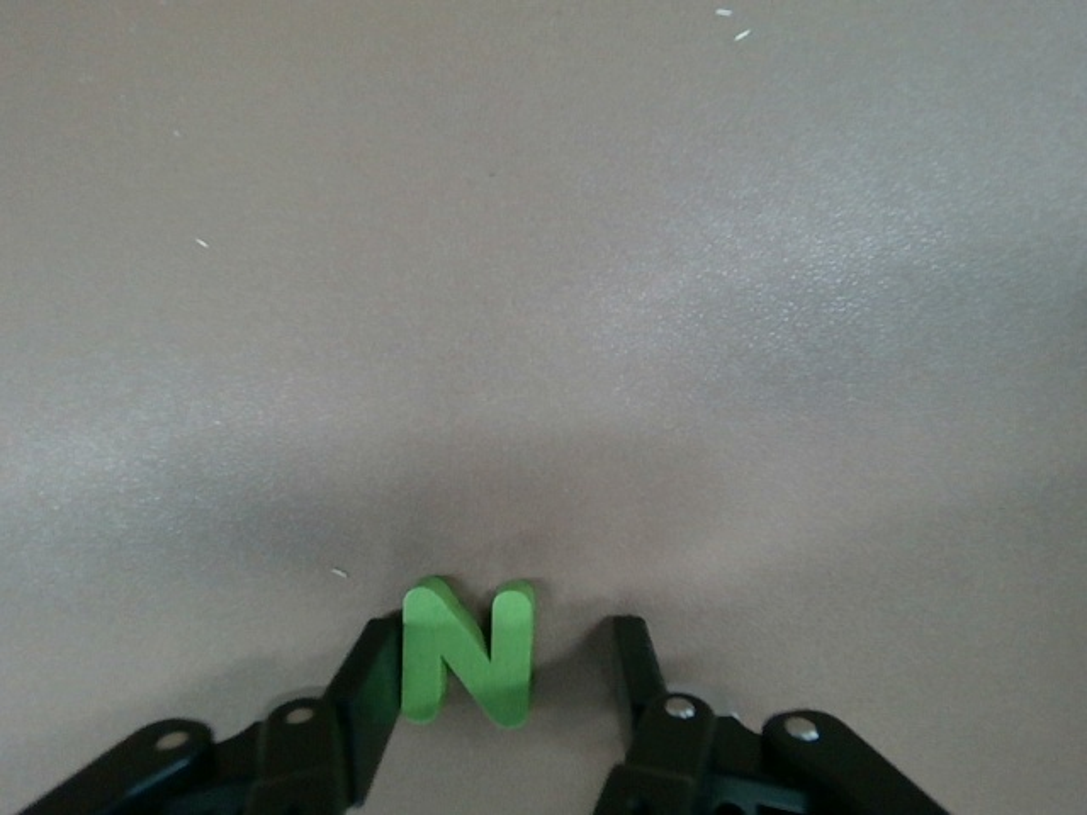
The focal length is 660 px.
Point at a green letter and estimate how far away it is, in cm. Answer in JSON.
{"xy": [444, 637], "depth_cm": 14.5}
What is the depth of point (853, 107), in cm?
15.2
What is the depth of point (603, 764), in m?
0.16
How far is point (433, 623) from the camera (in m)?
0.14
